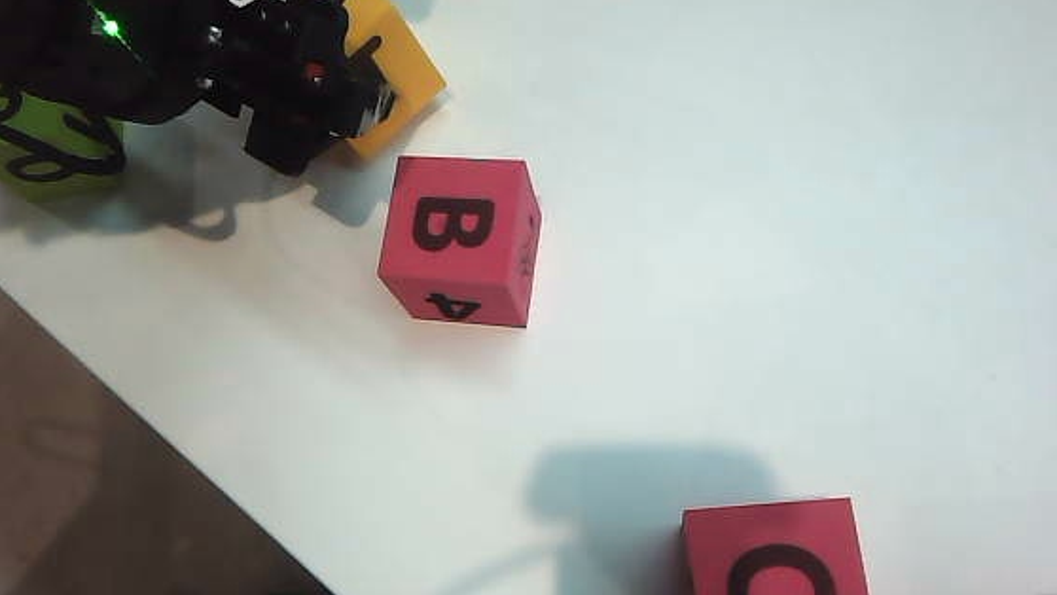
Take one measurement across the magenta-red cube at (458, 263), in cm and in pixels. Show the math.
Actual size: about 6.5 cm
Edge pixels: (453, 321), (467, 160)
Apparent size = sqrt((467 - 453)^2 + (321 - 160)^2) = 162 px
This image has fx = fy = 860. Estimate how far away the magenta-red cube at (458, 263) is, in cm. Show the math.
Distance from the camera = focal length * actual size / apparent size = 860 * 6.5 / 162 = 34.5 cm
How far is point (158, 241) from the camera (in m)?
0.41
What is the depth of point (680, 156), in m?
0.36
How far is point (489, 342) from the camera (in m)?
0.36
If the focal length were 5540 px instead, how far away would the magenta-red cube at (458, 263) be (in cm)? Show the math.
Distance from the camera = focal length * actual size / apparent size = 5540 * 6.5 / 162 = 222.3 cm
